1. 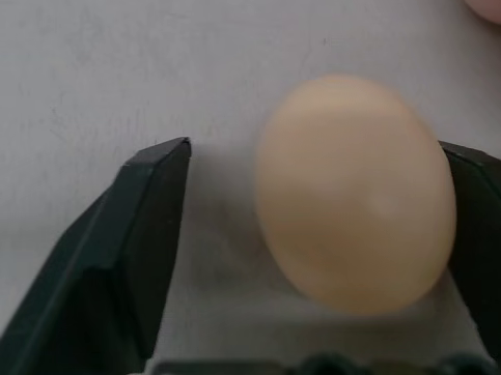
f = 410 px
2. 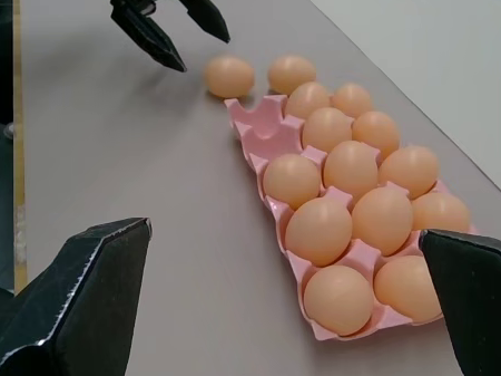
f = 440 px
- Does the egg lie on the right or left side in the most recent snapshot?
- Right.
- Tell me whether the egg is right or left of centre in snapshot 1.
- Right.
